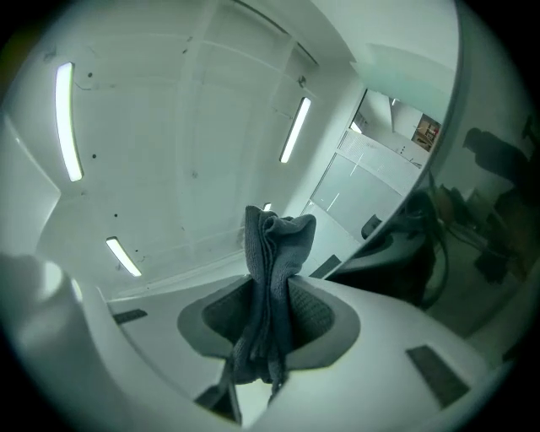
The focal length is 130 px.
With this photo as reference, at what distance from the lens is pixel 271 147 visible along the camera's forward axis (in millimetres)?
2847

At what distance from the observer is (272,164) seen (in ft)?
10.59

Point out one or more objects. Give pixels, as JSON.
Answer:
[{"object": "cloth", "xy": [274, 245]}]

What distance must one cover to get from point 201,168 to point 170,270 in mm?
2965

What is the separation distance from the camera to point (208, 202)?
274.3 cm

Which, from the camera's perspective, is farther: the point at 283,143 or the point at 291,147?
the point at 283,143

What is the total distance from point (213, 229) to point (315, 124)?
3.59 meters

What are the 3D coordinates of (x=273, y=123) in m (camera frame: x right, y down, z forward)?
(0.112, -1.980, 2.450)

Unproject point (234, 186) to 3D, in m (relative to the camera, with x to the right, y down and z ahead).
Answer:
(-0.819, -0.665, 2.931)

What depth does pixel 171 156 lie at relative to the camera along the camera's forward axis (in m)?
1.66

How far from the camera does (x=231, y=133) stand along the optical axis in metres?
2.09

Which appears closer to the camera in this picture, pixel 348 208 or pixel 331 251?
pixel 348 208

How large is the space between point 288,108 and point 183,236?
12.623ft

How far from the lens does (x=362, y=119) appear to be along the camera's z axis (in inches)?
143.32

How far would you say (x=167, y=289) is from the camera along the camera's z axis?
97.09 inches

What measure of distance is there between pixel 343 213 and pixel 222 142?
8.954ft

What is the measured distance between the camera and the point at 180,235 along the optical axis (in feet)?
8.79
